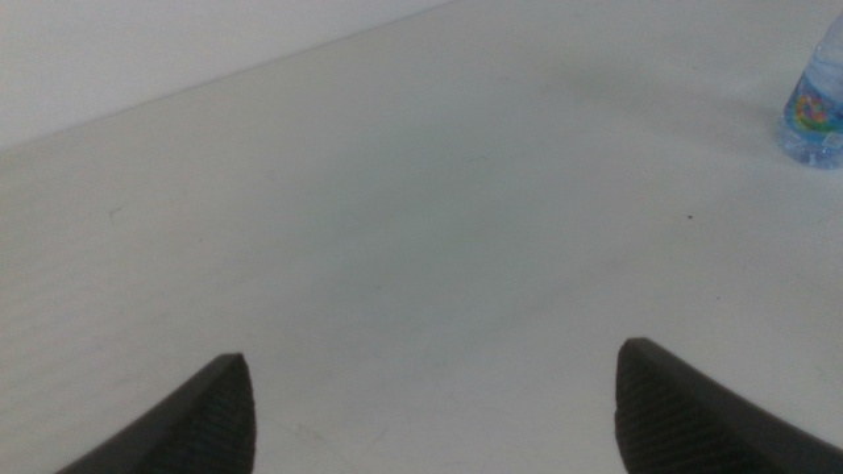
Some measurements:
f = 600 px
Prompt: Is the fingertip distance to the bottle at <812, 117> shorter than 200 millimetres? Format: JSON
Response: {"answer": false}

